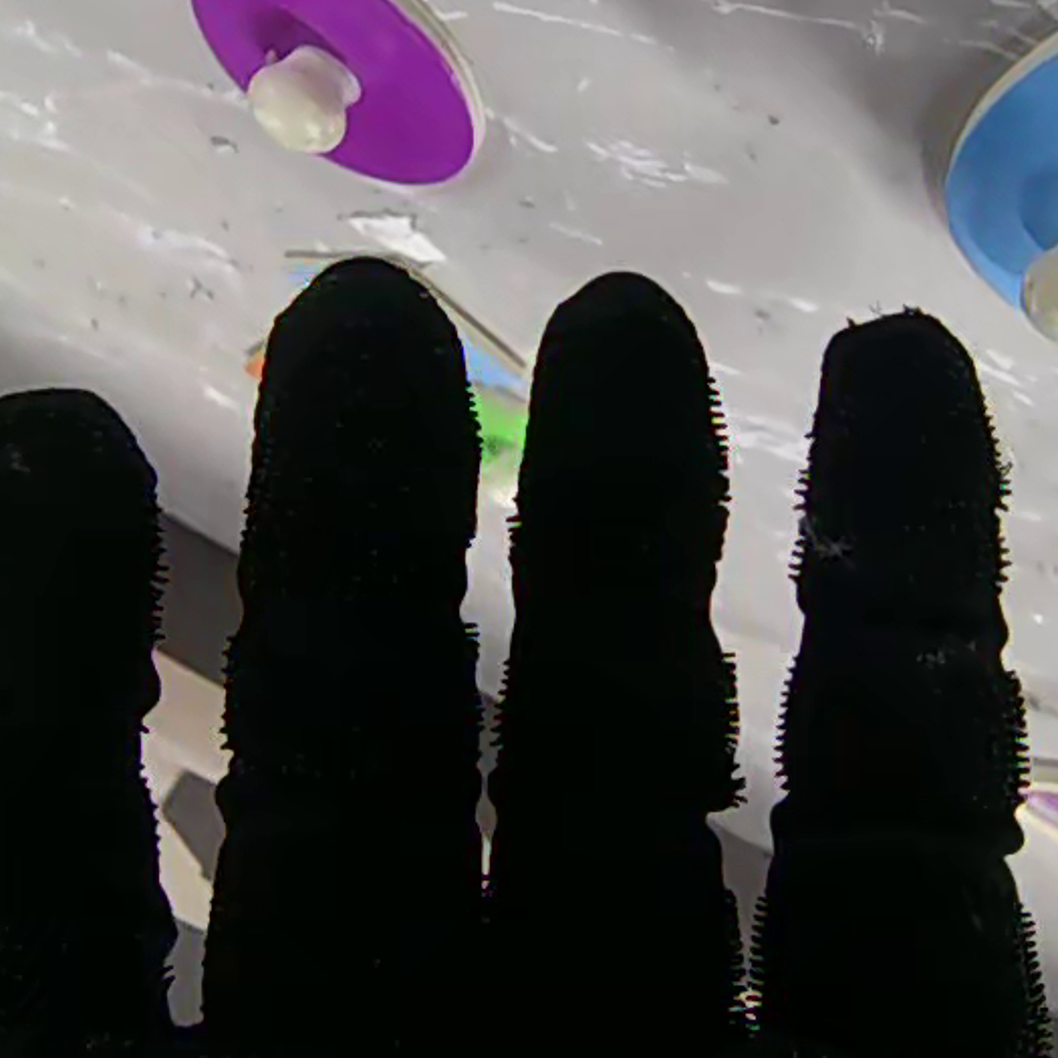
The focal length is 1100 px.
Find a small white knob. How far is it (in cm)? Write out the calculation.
Position in the image: (303, 89)
Edges: (270, 64), (344, 139)
Size in the image = √((344 - 270)² + (139 - 64)²) = 105 px
Physical size ≈ 1.3 cm
Distance = focal length · physical size / size in the image = 1100 · 1.3 / 105 = 13.6 cm
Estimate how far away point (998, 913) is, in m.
0.096
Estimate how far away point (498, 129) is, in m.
0.151
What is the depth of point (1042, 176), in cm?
11.2
